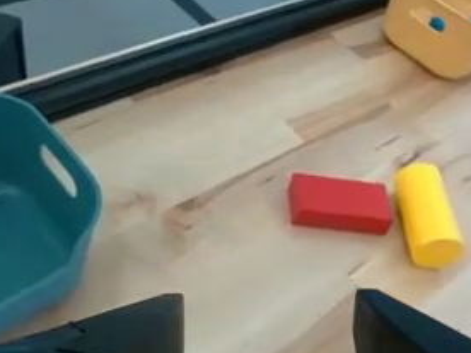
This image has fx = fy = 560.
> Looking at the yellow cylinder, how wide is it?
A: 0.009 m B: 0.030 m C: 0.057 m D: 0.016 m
B: 0.030 m
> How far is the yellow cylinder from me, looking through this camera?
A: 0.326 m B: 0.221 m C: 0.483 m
A: 0.326 m
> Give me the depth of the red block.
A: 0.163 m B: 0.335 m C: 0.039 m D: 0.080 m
B: 0.335 m
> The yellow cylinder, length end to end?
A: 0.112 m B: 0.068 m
B: 0.068 m
